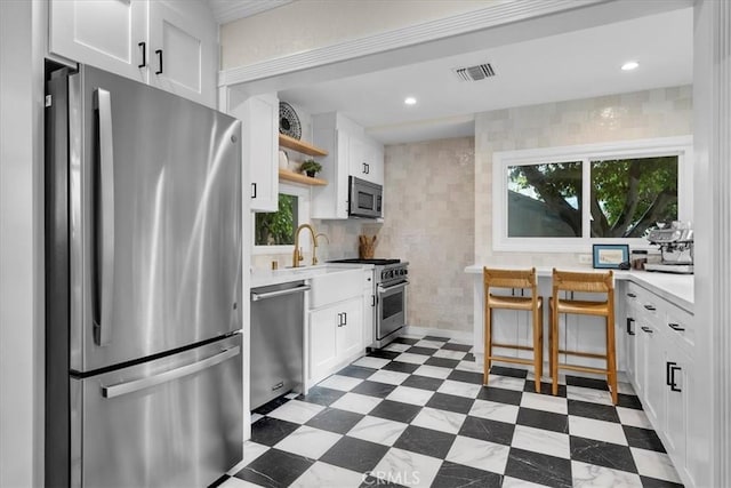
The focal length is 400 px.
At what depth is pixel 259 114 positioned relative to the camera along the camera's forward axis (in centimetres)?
309

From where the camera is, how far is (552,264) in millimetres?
3908

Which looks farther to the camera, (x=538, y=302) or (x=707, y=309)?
(x=538, y=302)

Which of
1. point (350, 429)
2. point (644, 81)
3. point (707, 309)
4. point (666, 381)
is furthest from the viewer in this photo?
point (644, 81)

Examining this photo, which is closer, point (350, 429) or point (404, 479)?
point (404, 479)

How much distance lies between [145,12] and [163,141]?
2.11 feet

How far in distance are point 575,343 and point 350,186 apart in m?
2.64

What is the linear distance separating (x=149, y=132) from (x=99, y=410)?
1.06 meters

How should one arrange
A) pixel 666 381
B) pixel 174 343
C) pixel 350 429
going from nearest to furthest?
pixel 174 343 < pixel 666 381 < pixel 350 429

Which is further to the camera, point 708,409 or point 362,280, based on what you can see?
point 362,280

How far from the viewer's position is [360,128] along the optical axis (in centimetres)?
464

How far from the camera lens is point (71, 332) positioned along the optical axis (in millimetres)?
1395

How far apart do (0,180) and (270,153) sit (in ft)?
6.49

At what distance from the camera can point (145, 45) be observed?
1792 millimetres

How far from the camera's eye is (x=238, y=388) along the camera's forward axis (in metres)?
2.08

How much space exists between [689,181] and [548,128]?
126 cm

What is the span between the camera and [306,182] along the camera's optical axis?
394cm

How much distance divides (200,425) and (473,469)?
1.36 meters

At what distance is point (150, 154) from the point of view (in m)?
1.59

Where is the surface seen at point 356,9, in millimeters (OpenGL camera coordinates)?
(-41, 1115, -1909)

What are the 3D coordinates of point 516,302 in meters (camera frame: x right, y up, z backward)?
(1.24, -0.48, -3.29)

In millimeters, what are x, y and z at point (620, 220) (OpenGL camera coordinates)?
(2402, 226, -3773)

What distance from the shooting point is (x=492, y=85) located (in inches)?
134
